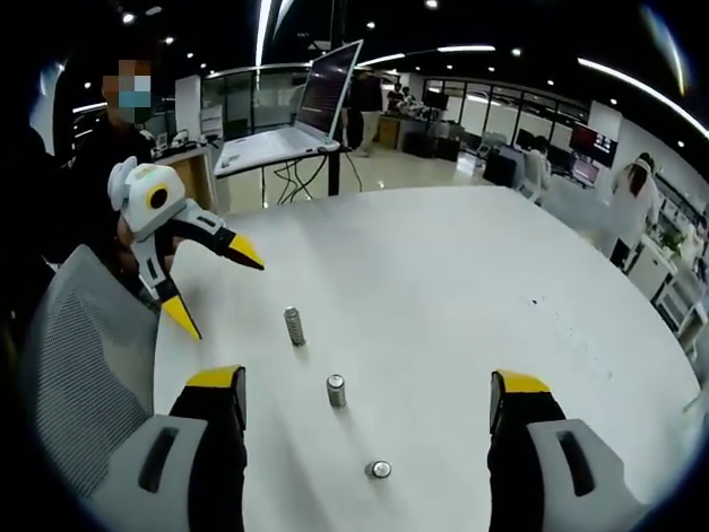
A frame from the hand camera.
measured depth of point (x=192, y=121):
3811 mm
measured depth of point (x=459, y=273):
385 mm
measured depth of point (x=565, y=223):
730 mm
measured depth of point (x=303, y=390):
223 mm
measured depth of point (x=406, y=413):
205 mm
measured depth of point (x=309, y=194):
2439 mm
